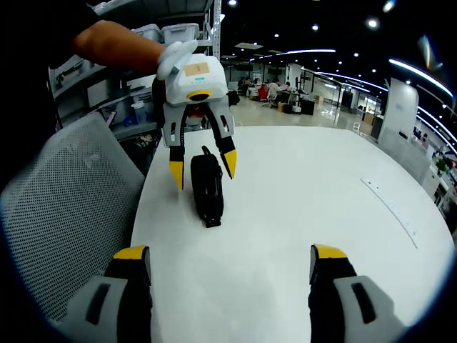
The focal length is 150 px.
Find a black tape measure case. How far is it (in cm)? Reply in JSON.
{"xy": [205, 168], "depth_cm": 21.4}
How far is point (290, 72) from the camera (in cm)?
456.4
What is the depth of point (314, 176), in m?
0.336
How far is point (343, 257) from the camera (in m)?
0.071
